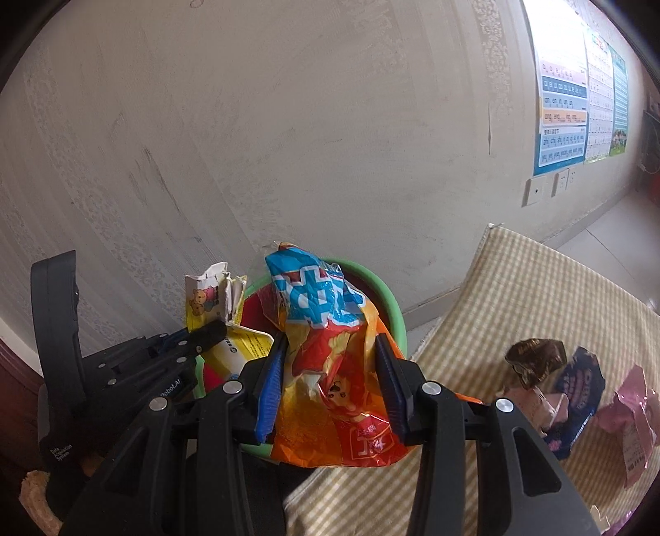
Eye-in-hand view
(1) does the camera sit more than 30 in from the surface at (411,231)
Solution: Nope.
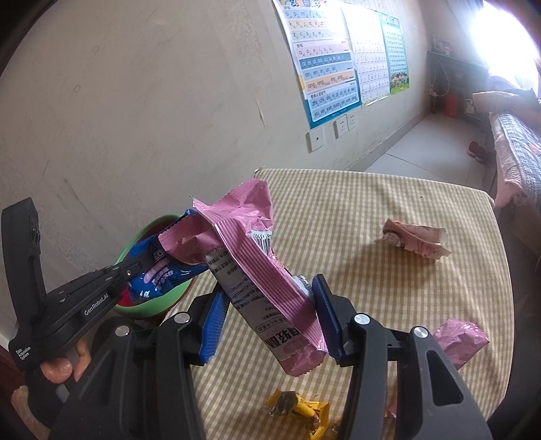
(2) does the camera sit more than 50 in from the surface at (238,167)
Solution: Nope.
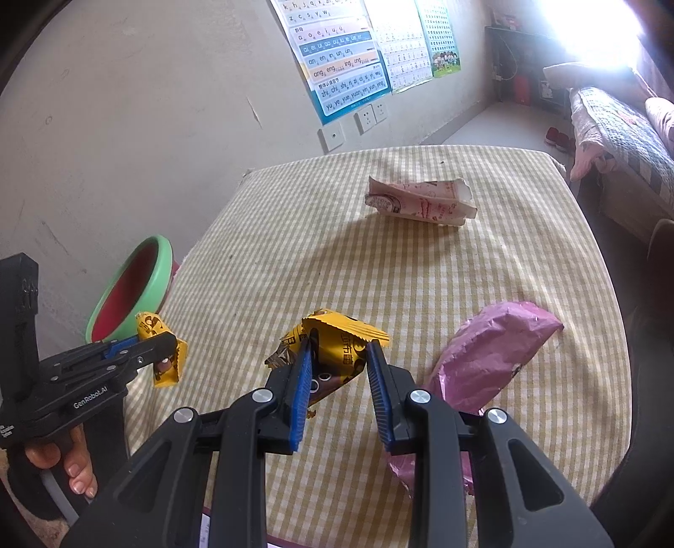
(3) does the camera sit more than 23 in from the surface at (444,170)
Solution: Nope.
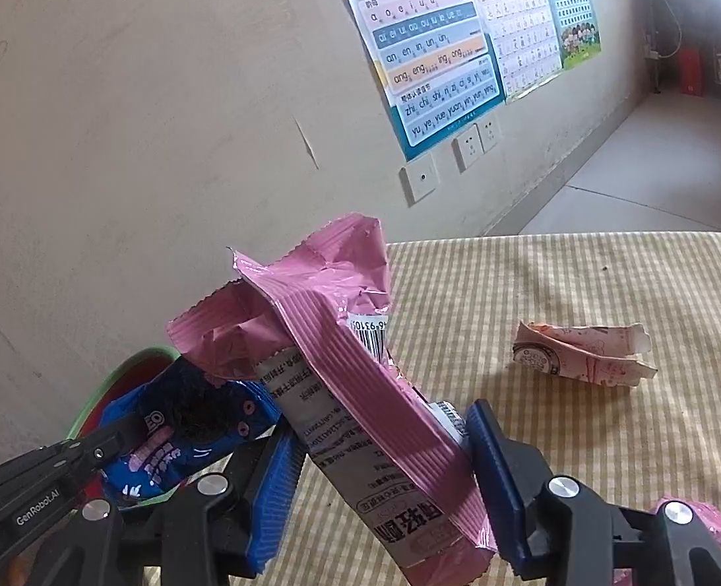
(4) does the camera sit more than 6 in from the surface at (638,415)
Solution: Yep.
